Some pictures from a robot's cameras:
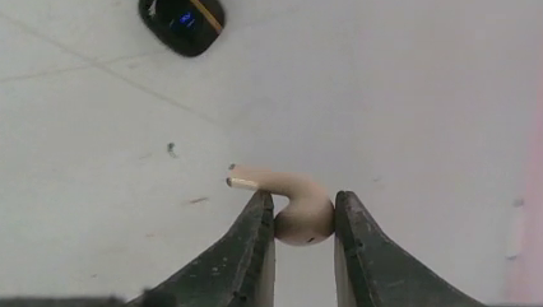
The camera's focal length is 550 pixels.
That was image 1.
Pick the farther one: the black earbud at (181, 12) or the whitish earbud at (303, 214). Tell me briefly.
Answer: The farther one is the black earbud.
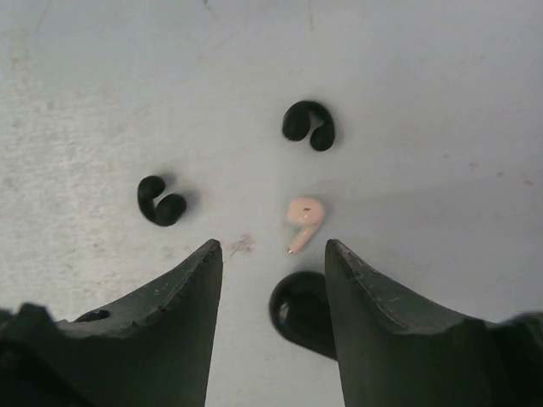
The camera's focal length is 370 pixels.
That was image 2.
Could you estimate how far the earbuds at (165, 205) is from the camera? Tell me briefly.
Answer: Approximately 18.1 centimeters.
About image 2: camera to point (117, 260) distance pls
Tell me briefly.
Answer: Close to 19.9 centimeters.
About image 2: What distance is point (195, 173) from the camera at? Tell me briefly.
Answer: I'd say 18.9 centimeters.
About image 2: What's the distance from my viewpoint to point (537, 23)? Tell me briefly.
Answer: It's roughly 17.4 centimeters from the lens.
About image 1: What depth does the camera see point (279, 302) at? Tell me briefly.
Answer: Looks like 48.8 centimeters.
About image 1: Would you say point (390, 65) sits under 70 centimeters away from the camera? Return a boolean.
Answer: true
